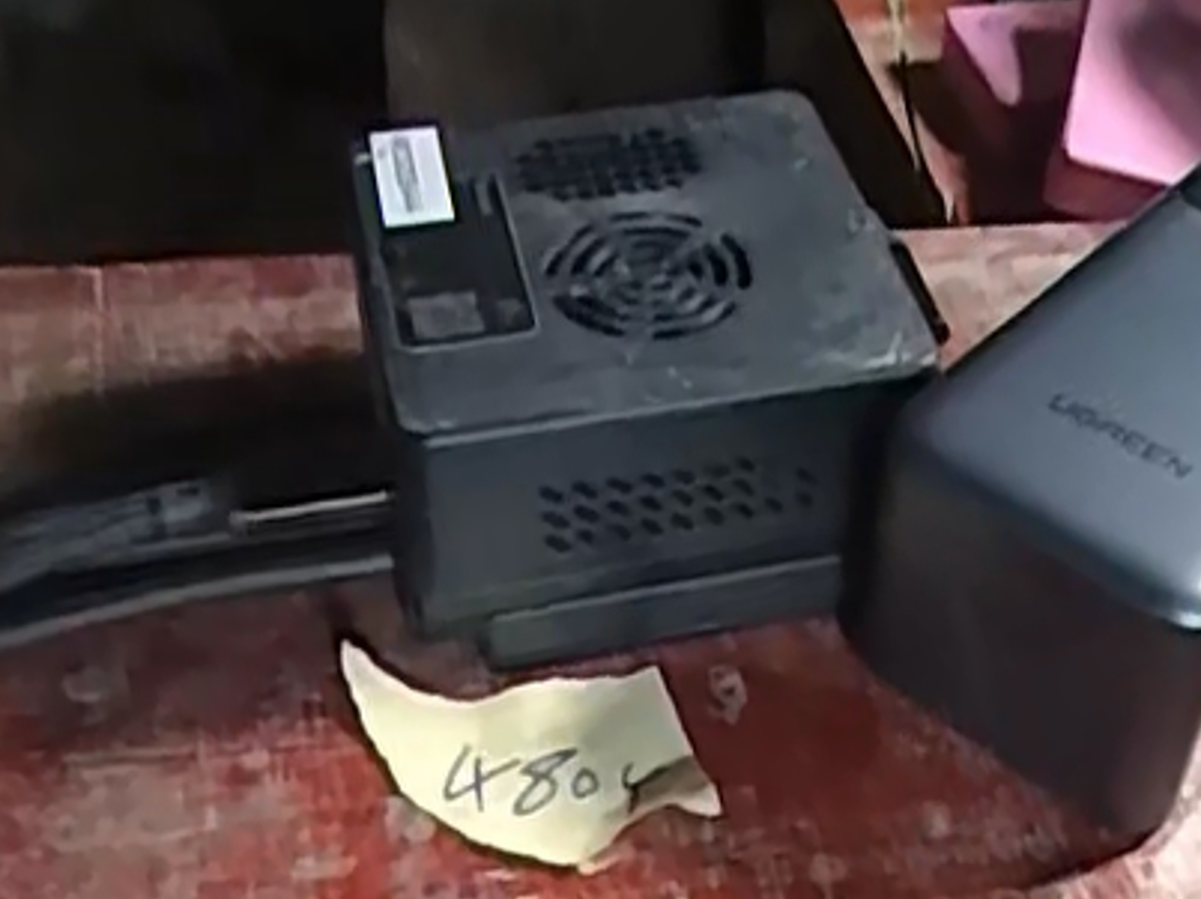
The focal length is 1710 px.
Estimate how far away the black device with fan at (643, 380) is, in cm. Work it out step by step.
Opposite edges: (366, 354), (938, 354)
Actual size ~ 8.9 cm
Size in the image = 938 - 366 = 572 px
Distance from the camera = focal length * actual size / size in the image = 1710 * 8.9 / 572 = 26.6 cm
